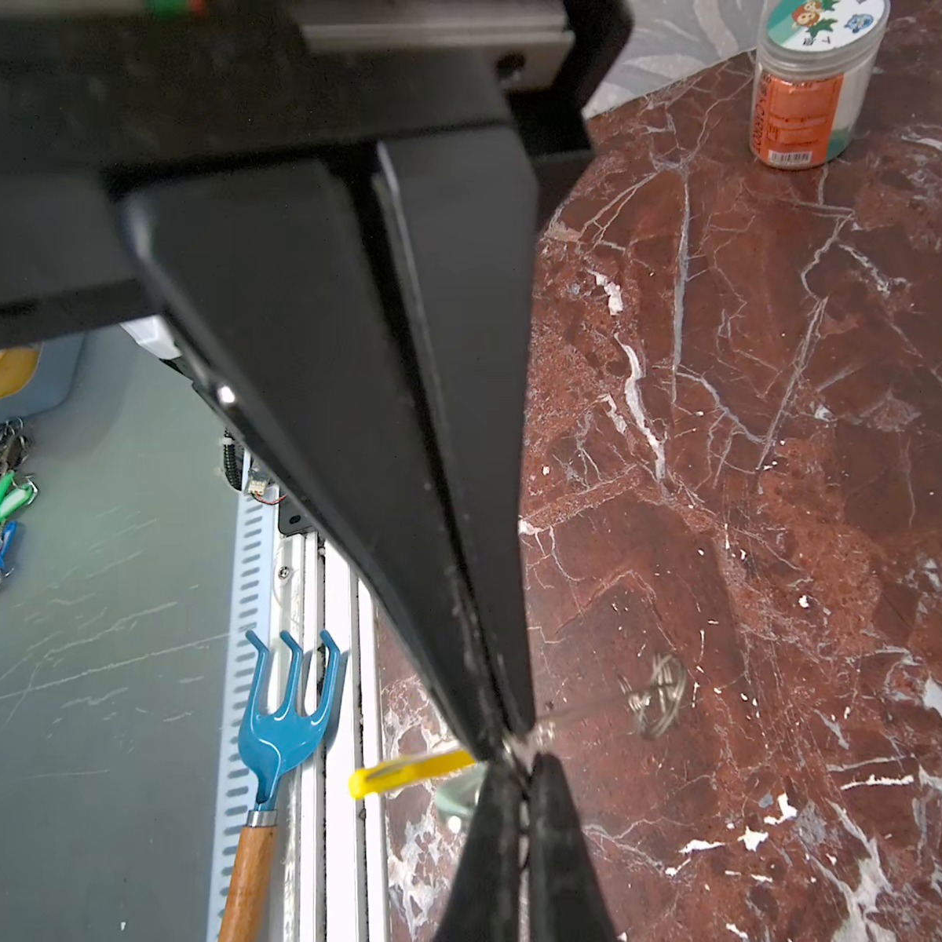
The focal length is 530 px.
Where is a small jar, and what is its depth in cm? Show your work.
Position in the image: (822, 37)
Edge pixels: (756, 78), (866, 86)
Size in pixels = sqrt((866 - 756)^2 + (86 - 78)^2) = 110 px
Physical size: about 7.9 cm
Depth = focal length * physical size / size in pixels = 530 * 7.9 / 110 = 38.1 cm
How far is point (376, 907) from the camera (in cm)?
32.8
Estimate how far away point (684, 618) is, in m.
0.340
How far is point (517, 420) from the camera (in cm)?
7.1
